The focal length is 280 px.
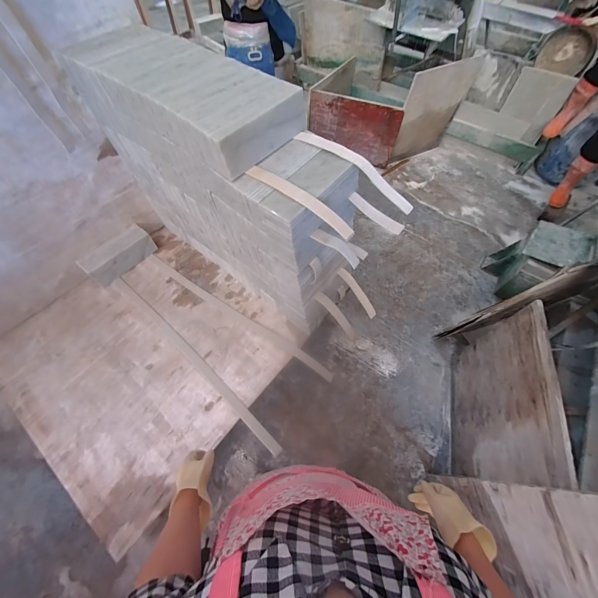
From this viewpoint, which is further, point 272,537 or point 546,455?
point 546,455

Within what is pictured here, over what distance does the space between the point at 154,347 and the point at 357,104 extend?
185.9 centimetres

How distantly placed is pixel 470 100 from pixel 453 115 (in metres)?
0.123

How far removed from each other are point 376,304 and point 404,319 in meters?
0.165

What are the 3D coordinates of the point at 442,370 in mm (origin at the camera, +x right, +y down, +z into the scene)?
(711, 353, 1370)

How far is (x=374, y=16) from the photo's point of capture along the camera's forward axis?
1663mm

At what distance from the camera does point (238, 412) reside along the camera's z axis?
1.010 m

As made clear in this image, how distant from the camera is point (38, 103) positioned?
3.018 feet

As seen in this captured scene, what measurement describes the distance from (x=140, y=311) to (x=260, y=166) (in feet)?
2.845

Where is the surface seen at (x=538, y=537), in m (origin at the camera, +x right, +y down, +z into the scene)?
(0.581, 0.579, 0.674)

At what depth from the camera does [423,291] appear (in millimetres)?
1591

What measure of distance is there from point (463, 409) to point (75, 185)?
1.839 metres

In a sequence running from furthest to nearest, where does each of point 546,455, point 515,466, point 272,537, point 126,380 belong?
1. point 126,380
2. point 515,466
3. point 546,455
4. point 272,537

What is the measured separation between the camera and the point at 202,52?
86.1 centimetres

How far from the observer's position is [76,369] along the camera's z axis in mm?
1102

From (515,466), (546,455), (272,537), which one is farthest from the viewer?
(515,466)

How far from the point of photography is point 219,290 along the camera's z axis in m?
1.287

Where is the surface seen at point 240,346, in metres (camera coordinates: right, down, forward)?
(-0.238, 0.194, 1.136)

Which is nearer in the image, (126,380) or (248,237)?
(248,237)

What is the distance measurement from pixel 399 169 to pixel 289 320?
160.8cm

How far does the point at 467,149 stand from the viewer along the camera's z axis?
214.6 cm

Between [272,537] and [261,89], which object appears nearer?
[272,537]

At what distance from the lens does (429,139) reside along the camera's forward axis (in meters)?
2.112
